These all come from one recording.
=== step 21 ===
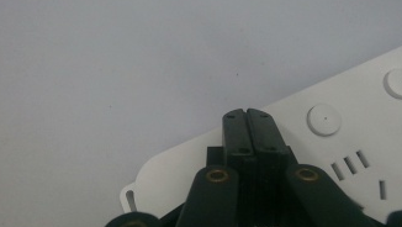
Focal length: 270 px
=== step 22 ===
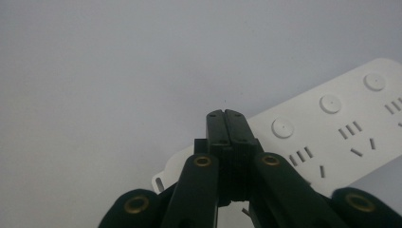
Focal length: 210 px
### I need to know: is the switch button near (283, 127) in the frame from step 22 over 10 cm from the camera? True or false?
true

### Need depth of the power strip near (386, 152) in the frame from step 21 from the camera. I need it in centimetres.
approximately 11.0 cm

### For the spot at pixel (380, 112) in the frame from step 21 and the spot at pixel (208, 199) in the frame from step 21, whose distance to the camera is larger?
the spot at pixel (380, 112) in the frame from step 21

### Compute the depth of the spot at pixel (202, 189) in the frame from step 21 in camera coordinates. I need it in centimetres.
approximately 6.6 cm

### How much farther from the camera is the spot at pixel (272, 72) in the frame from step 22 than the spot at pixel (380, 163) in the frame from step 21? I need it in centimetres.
9.0 cm

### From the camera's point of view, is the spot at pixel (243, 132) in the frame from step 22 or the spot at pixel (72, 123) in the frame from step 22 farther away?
the spot at pixel (72, 123) in the frame from step 22

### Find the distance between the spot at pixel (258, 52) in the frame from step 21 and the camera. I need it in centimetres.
approximately 16.3 cm

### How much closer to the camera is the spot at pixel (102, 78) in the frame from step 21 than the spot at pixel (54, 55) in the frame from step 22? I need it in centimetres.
4.9 cm

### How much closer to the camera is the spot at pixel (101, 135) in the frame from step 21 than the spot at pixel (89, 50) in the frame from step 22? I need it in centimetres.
6.2 cm

